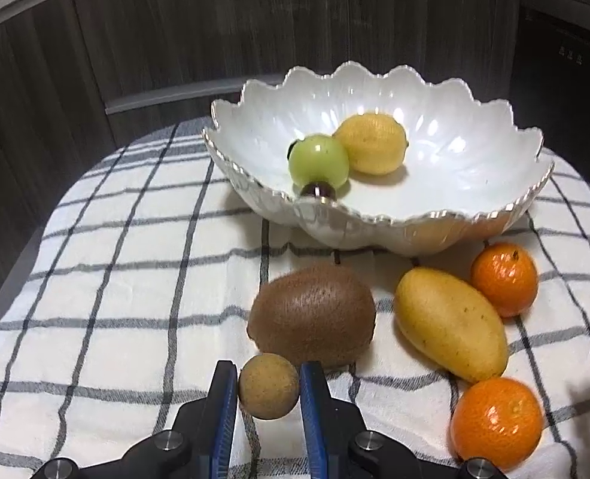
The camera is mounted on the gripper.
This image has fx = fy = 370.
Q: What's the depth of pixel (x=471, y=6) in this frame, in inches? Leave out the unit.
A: 25.8
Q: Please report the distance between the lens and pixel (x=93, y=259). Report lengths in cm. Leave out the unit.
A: 26.6
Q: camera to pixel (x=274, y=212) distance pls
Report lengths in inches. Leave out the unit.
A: 9.0
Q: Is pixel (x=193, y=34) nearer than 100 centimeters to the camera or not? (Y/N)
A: Y
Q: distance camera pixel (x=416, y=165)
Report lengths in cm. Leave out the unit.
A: 33.4
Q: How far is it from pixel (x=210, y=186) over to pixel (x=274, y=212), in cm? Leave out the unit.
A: 13.0
